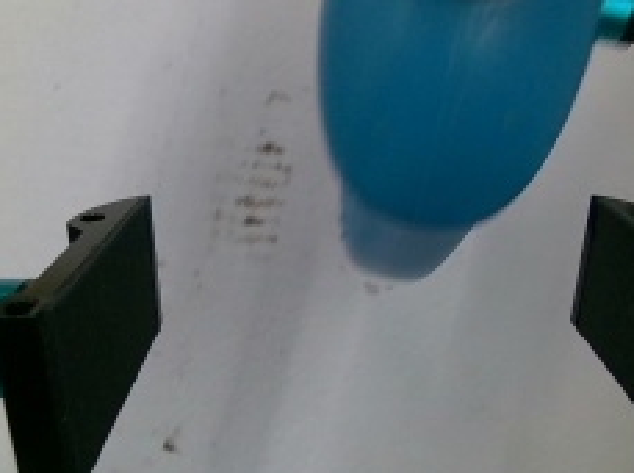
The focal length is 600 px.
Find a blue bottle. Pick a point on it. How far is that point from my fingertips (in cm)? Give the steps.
Where the fingertips would meet: pixel (367, 261), depth ≈ 11.4 cm
Blue bottle: pixel (452, 65), depth ≈ 10.4 cm
Ahead = object depth − fingertip depth = 10.4 − 11.4 = -1.0 cm
Right of the fingertips ≈ 1.4 cm
Down from the fingertips ≈ -3.5 cm
Distance = √(ahead² + right² + down²) = √((-1.0)² + 1.4² + (-3.5)²) = 3.9 cm
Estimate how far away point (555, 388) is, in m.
0.339
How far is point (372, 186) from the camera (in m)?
0.121
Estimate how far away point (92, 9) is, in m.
0.387
